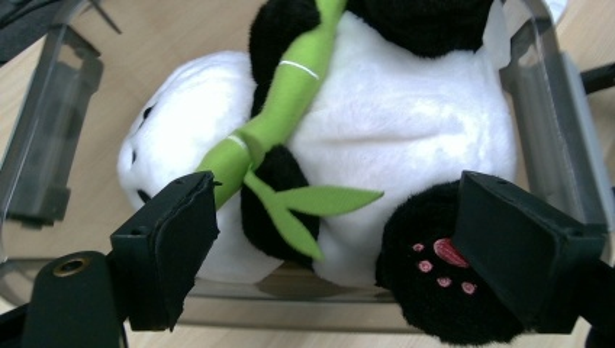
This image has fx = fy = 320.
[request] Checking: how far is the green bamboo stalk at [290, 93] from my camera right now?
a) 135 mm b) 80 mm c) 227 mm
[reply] a) 135 mm
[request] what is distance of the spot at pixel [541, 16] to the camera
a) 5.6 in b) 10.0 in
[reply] a) 5.6 in
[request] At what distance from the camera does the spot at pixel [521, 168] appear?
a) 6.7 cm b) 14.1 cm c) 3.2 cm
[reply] b) 14.1 cm
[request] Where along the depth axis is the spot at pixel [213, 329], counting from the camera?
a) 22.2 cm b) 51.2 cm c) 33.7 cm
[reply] a) 22.2 cm
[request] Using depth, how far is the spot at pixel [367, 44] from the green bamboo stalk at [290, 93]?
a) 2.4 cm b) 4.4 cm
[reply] b) 4.4 cm
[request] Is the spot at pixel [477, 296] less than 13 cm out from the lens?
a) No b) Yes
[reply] b) Yes
